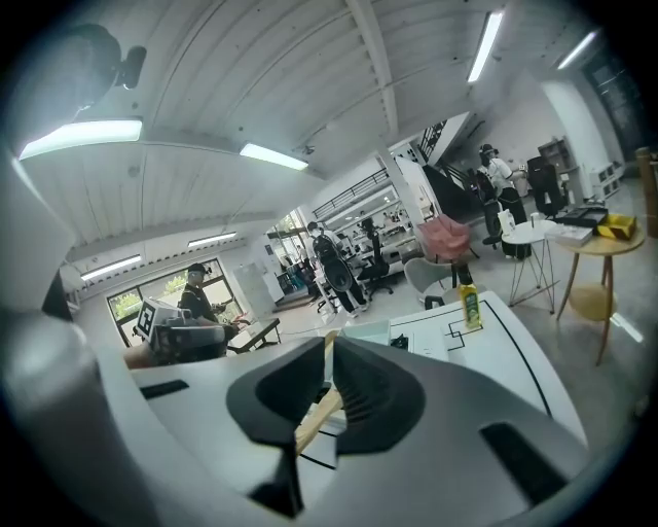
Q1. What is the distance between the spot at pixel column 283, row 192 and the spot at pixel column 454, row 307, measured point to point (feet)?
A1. 13.1

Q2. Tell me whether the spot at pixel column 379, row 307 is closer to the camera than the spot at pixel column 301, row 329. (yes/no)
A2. Yes

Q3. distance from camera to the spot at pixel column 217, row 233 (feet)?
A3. 11.3

